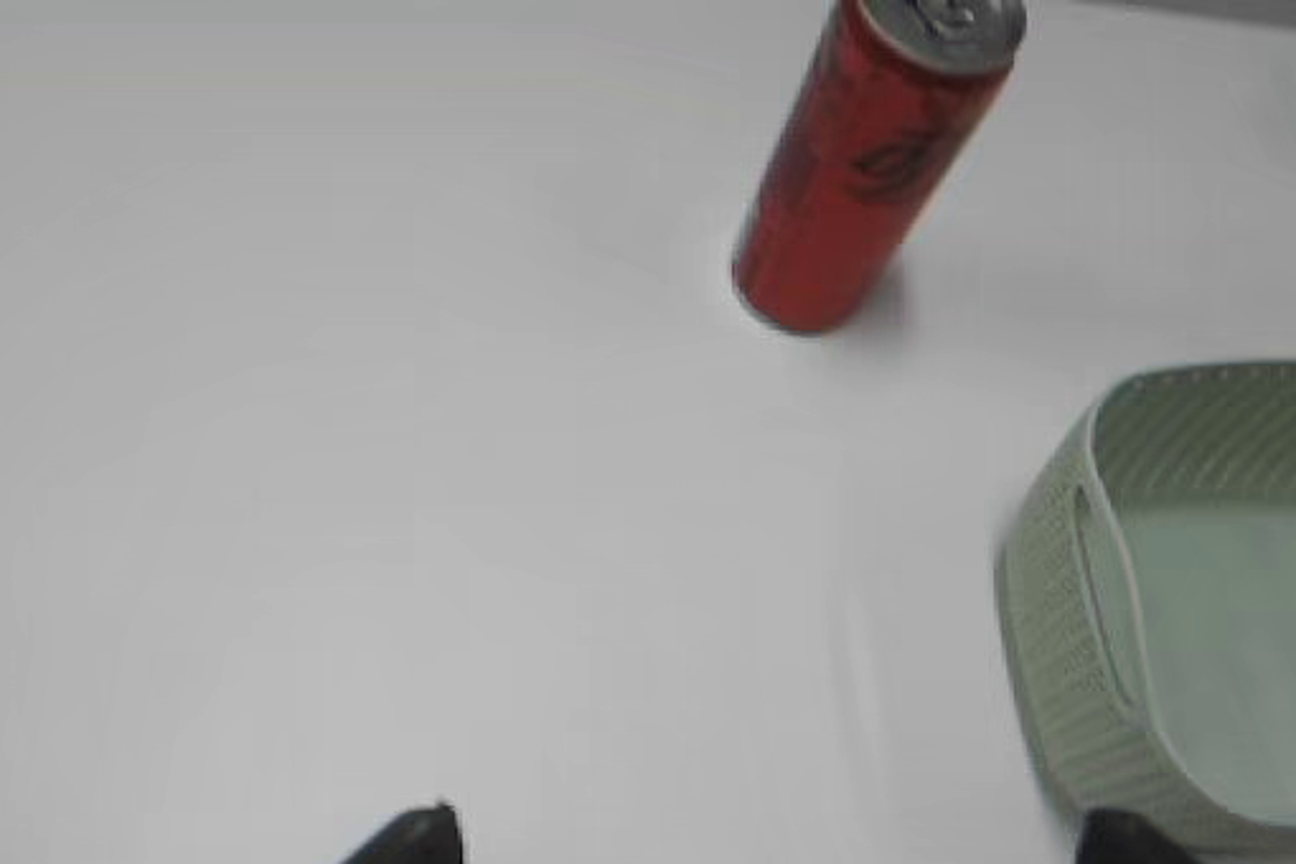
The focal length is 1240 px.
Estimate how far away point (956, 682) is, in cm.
44.0
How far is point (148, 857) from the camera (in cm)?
35.6
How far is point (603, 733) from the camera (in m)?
0.402
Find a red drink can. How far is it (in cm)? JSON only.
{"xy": [905, 74], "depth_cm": 35.7}
